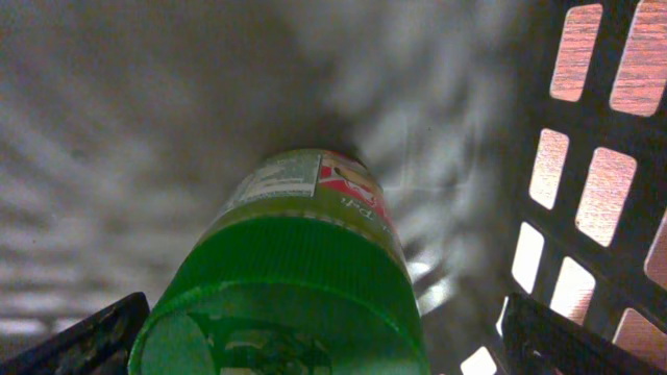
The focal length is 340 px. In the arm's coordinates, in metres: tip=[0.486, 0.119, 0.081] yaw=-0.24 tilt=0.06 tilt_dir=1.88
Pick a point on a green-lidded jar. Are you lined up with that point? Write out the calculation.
Green-lidded jar: pixel (286, 301)
Going straight down, the gripper lands at: (335, 217)
Offset right in the picture ≈ -0.008 m
Offset up in the picture ≈ 0.024 m, after correcting for the viewing angle (in raw pixels, the point is below the landing spot)
Picture right, in the arm's axes = (cos(yaw), sin(yaw)) = (cos(-0.24), sin(-0.24)) = (0.971, -0.238)
Picture up, in the arm's axes = (-sin(yaw), cos(yaw)) = (0.238, 0.971)
Move = offset right × picture right + offset up × picture up = -0.008 × (0.971, -0.238) + 0.024 × (0.238, 0.971) = (-0.002, 0.025) m
Target = tip + move = (0.486, 0.119) + (-0.002, 0.025) = (0.484, 0.144) m
Length of the move = √((-0.002)² + 0.025²) = 0.025 m
Lined up (within 0.02 m)? 0.025 ≥ 0.02, so no
